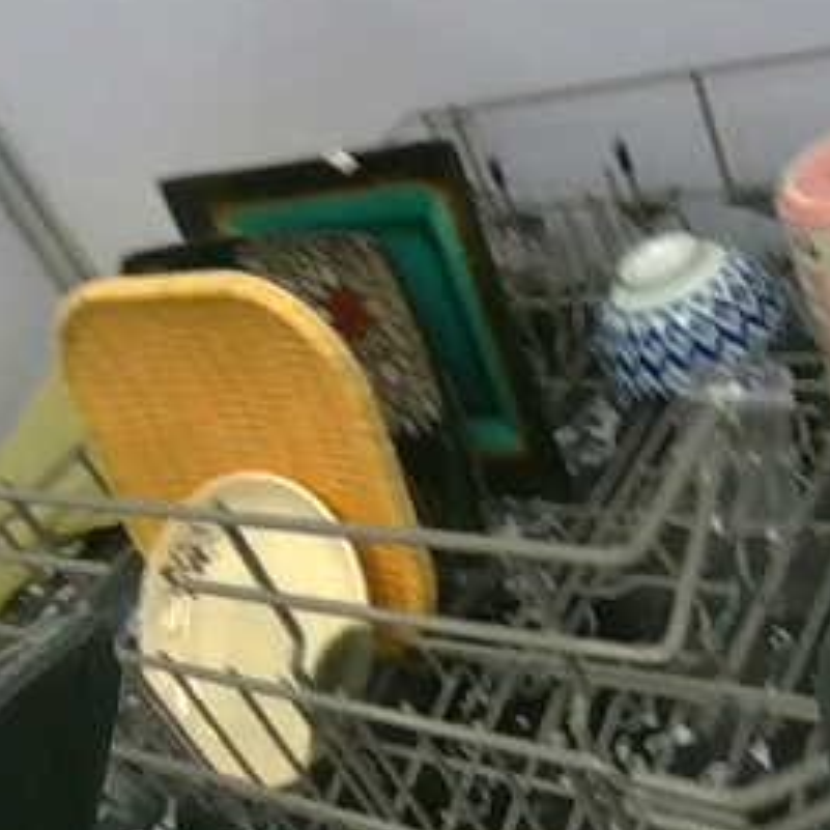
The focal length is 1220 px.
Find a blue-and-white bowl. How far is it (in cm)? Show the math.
Location: (691, 306)
Endpoints: (598, 345), (765, 271)
Span in pixels = sqrt((765 - 598)^2 + (345 - 271)^2) = 183 px
Actual span: about 10.5 cm
Distance = focal length * actual span / span in pixels = 1220 * 10.5 / 183 = 70.0 cm
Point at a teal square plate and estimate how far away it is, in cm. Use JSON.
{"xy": [408, 197], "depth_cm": 59.0}
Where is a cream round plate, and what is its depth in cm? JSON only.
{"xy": [240, 638], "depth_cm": 60.8}
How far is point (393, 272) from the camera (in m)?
0.556
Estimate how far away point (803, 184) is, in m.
0.578
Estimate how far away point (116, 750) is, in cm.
67.4
